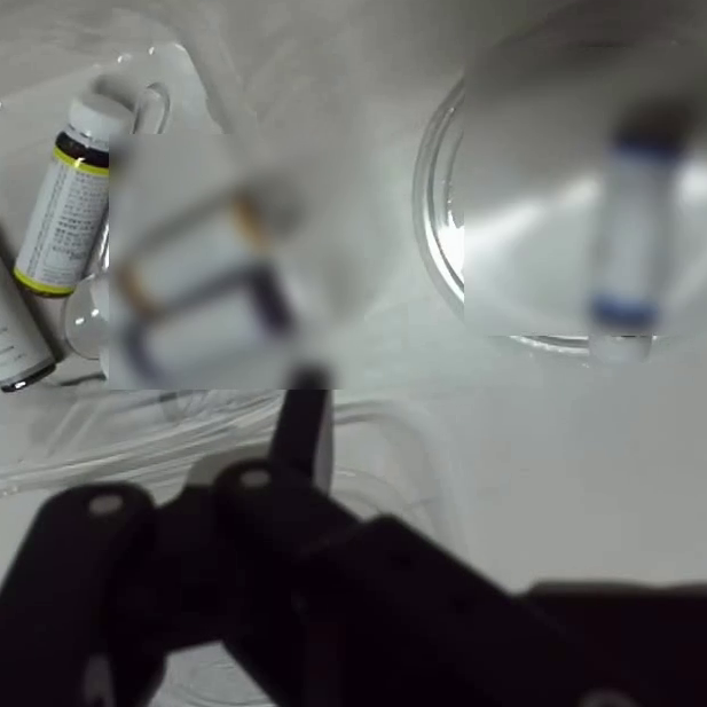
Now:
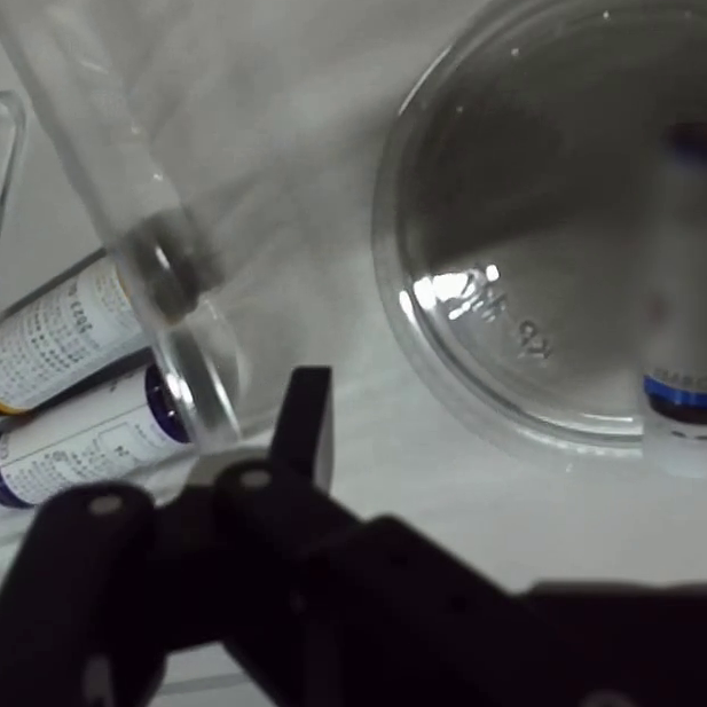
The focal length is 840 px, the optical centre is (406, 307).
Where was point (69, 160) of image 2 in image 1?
[199, 134]
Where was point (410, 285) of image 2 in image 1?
[435, 230]
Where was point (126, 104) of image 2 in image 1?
[243, 97]
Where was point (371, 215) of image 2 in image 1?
[412, 181]
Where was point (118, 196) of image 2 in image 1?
[233, 160]
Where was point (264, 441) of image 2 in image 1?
[326, 338]
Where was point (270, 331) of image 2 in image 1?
[339, 259]
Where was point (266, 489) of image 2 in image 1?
on the gripper
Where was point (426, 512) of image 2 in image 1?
[439, 392]
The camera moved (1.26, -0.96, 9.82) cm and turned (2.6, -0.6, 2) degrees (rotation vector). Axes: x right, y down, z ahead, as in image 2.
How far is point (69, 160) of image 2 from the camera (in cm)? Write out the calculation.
In image 1: (199, 134)
Lens distortion: small
Without the rotation = (199, 134) rotated by (-2.6, 0.6, -2) degrees = (205, 181)
Parallax in x = 205 - 69 = 136 px
Pixels from centre = 205 - 406 = -201 px
Depth = (focal length · move right - pixels from centre · move ahead) / parallax = (840 · 1.26 - (-201) · 9.82) / 136 = (1058.4 - (-1973.82)) / 136 = 3032.22 / 136 = 22.3 cm
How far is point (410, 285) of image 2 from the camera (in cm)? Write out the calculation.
In image 1: (435, 230)
Lens distortion: small
Without the rotation = (435, 230) rotated by (-2.6, 0.6, -2) degrees = (442, 267)
Parallax in x = 442 - 410 = 32 px
Pixels from centre = 442 - 406 = 36 px
Depth = (focal length · move right - pixels from centre · move ahead) / parallax = (840 · 1.26 - 36 · 9.82) / 32 = (1058.4 - 353.52) / 32 = 704.88 / 32 = 22.0 cm
